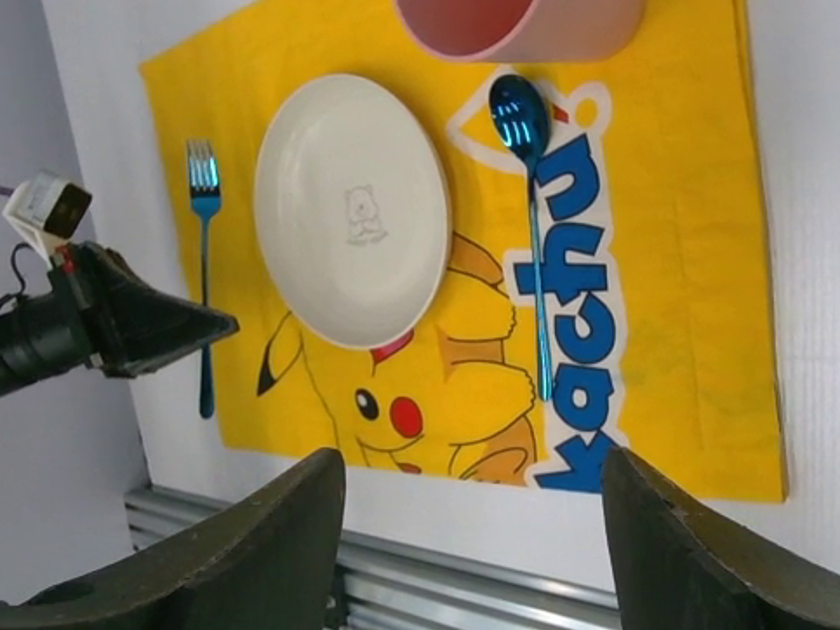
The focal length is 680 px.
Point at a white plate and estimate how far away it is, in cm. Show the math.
Location: (352, 207)
Opposite edges: (352, 77), (352, 347)
Size in pixels = 347 − 77 = 270 px
Real size ≈ 19.6 cm
Distance from the camera = focal length × real size ÷ size in pixels = 680 × 19.6 ÷ 270 = 49.4 cm
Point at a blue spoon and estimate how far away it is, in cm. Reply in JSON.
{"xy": [517, 107], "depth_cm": 40.7}
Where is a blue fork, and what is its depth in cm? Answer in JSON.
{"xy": [204, 188], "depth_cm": 62.4}
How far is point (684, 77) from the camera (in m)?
0.367
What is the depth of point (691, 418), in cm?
41.1
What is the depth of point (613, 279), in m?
0.419
